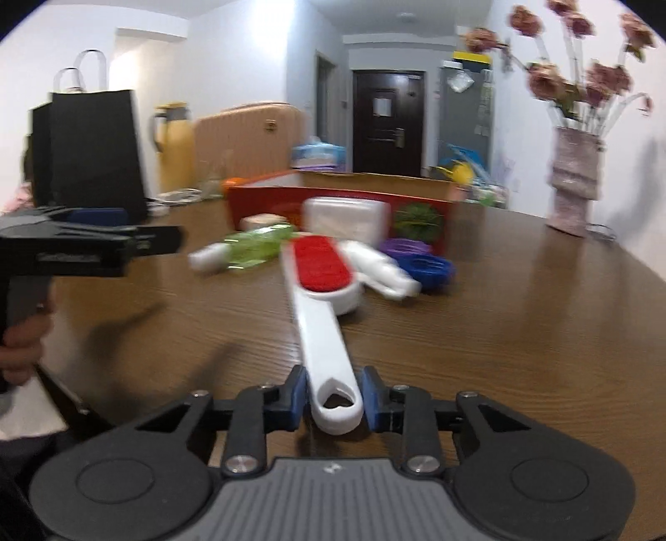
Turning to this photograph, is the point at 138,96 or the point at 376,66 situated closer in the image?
the point at 138,96

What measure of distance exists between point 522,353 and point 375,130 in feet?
16.469

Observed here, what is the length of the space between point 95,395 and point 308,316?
163 millimetres

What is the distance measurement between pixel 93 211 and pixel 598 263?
0.694m

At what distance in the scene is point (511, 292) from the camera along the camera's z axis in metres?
0.290

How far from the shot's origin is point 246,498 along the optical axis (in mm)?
45

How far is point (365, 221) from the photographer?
328mm

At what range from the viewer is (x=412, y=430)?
71mm

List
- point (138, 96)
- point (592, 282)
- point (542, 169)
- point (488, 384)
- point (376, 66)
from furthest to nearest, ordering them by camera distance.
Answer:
point (376, 66) > point (138, 96) > point (542, 169) > point (592, 282) > point (488, 384)

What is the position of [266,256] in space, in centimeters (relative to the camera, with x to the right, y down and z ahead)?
(-8.2, -5.2, 35.5)

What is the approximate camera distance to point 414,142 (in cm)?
428.9

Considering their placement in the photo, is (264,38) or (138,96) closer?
(264,38)

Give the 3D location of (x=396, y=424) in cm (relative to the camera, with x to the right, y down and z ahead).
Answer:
(1.9, 3.9, 9.2)

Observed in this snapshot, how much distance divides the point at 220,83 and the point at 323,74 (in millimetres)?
1524

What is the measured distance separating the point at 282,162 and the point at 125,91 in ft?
1.480

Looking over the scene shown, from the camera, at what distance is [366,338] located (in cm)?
22.5

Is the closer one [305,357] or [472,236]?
[305,357]

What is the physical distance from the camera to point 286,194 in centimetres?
40.3

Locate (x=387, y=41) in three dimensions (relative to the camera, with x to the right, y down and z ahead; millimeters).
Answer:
(782, -3908, 3399)

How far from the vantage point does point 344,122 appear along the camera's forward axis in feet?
14.047

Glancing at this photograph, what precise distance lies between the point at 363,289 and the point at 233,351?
0.136 m

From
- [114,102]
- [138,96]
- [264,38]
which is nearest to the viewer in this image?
[114,102]

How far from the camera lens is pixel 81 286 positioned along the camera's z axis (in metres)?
0.305
